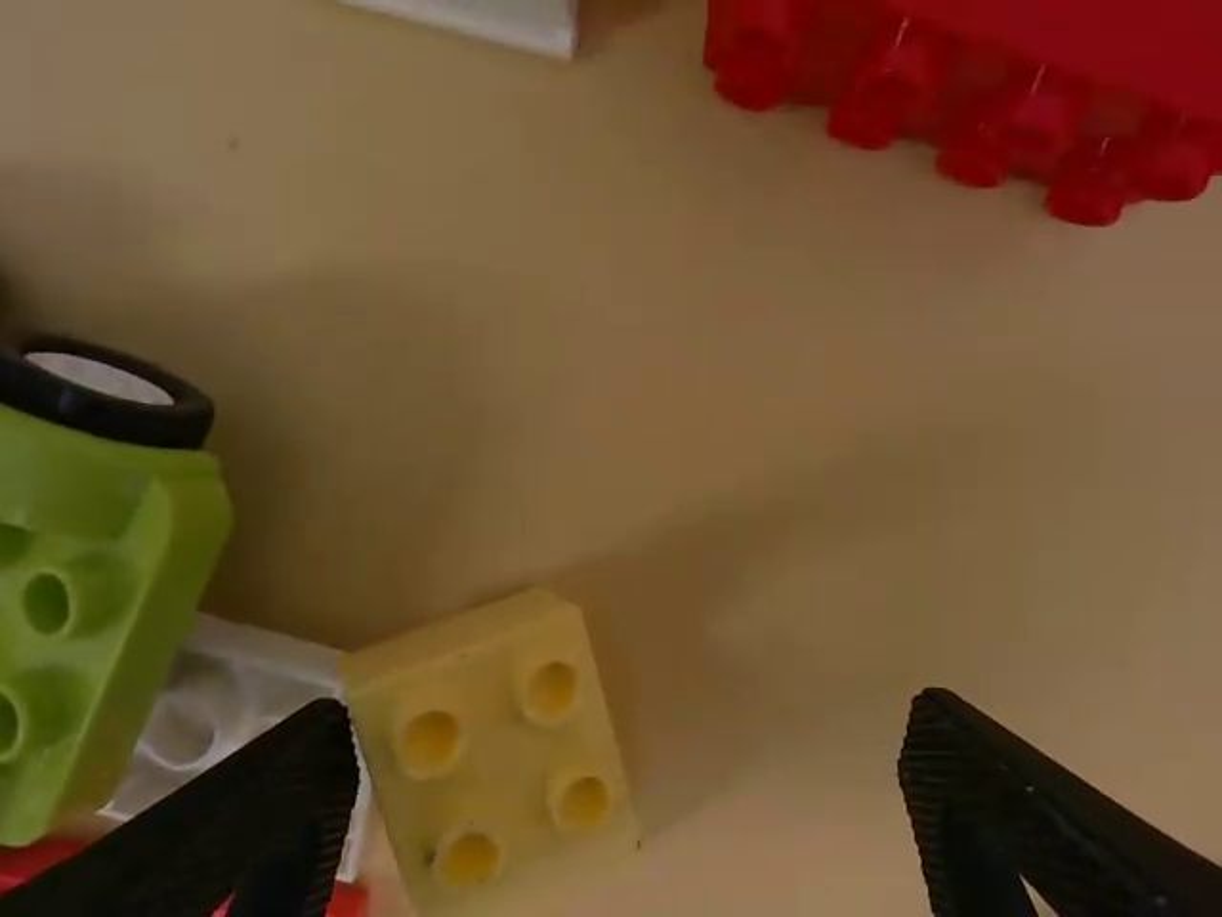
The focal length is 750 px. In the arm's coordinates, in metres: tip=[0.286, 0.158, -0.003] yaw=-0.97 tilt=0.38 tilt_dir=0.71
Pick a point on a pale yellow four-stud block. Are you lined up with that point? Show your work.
Pale yellow four-stud block: at (499, 746)
Where the gripper would land: (638, 663)
Gap right in the image ≈ -0.018 m
Gap up in the image ≈ -0.003 m
Image right, in the arm's axes = (cos(yaw), sin(yaw)) = (cos(-0.97), sin(-0.97)) = (0.565, -0.825)
Image up, in the arm's axes = (-sin(yaw), cos(yaw)) = (0.825, 0.565)
Move = gap right × image right + gap up × image up = -0.018 × (0.565, -0.825) + (-0.003) × (0.825, 0.565) = (-0.013, 0.013) m
Target = tip + move = (0.286, 0.158) + (-0.013, 0.013) = (0.273, 0.171) m
Distance to move = √((-0.013)² + 0.013²) = 0.018 m
Lined up (within 0.02 m)? 0.018 < 0.02, so yes
